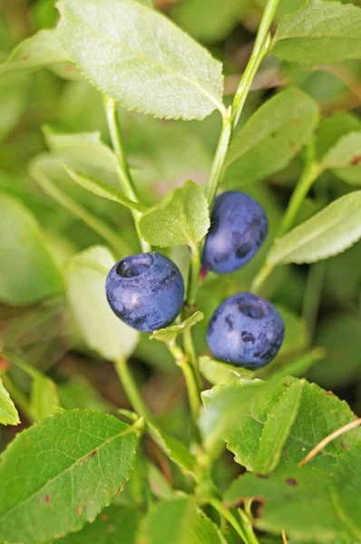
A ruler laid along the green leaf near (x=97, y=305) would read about 0.014 m.
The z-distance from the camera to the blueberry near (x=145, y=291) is 0.077 m.
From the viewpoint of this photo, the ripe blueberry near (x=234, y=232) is 0.085 m away.
